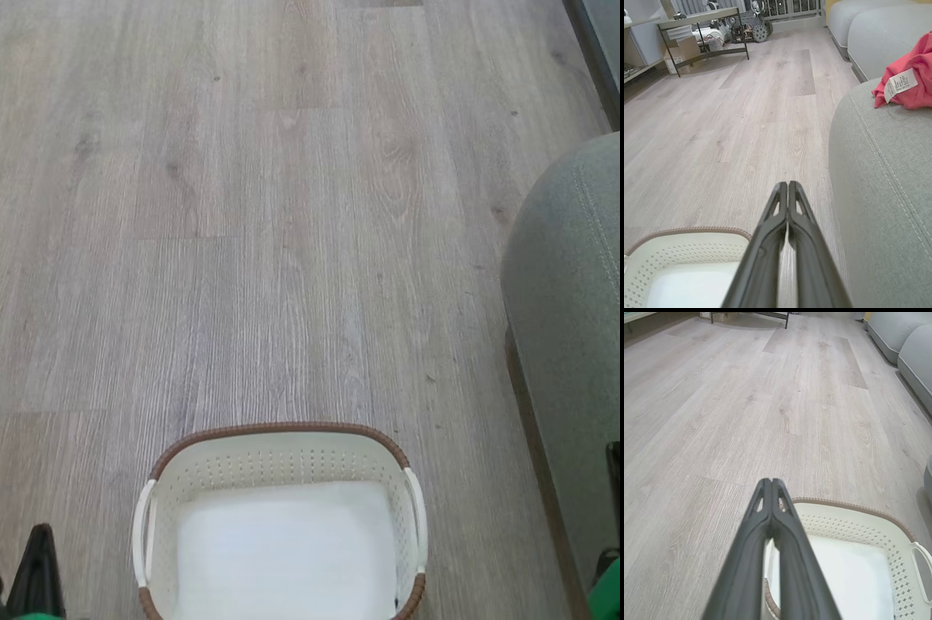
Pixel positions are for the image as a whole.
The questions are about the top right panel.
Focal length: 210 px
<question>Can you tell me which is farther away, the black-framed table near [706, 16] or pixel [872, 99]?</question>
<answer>That's the black-framed table near [706, 16].</answer>
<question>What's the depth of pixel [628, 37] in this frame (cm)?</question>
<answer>186.2 cm, roughly.</answer>
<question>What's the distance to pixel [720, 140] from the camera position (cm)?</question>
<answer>Approximately 107.4 cm.</answer>
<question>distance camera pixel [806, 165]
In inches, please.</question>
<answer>It's 32.5 in away.</answer>
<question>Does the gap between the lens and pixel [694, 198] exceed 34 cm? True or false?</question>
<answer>True.</answer>
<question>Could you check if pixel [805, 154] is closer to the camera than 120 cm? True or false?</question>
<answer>True.</answer>
